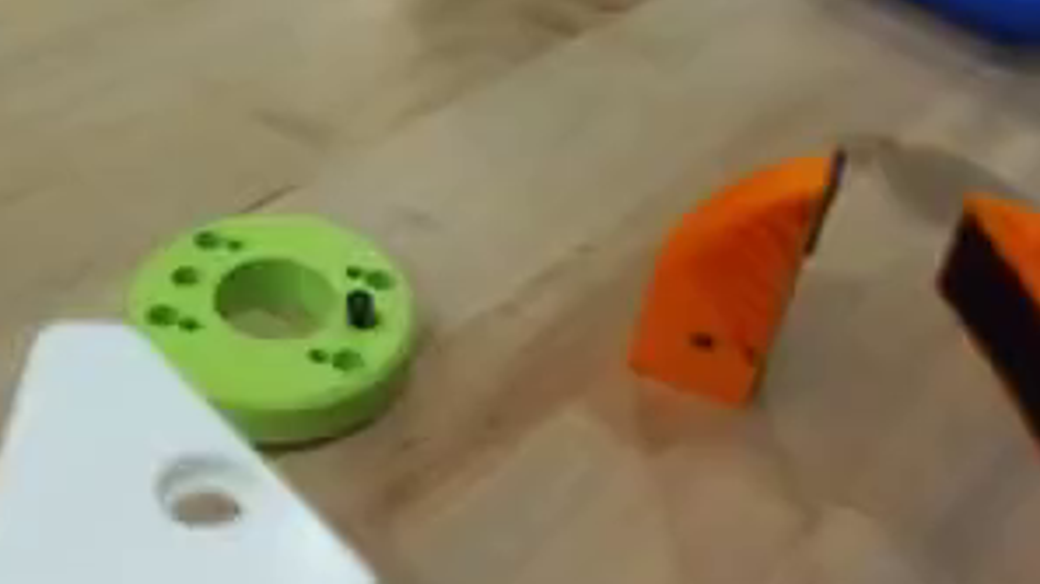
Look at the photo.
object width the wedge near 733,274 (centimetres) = 3.9
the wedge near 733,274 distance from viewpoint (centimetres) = 38.0
